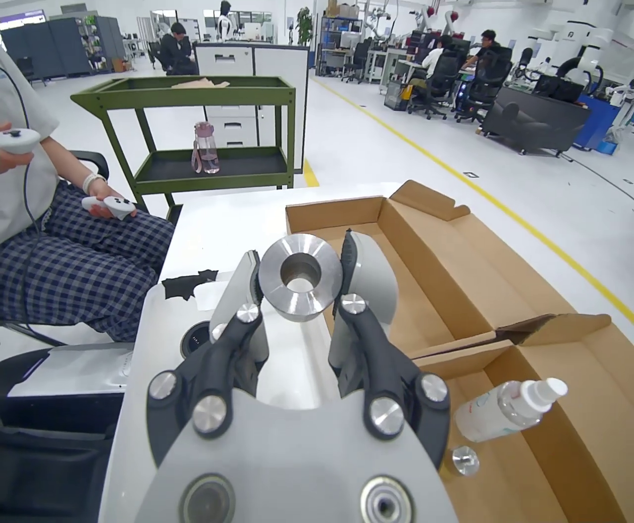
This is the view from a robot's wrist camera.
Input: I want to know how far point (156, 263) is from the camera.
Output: around 0.626 m
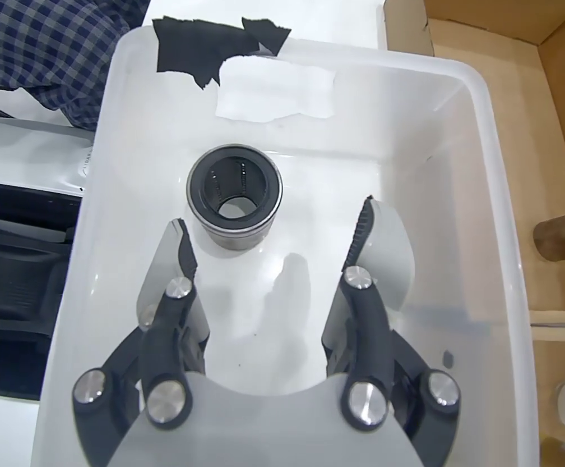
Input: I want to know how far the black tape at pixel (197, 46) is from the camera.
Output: around 0.127 m
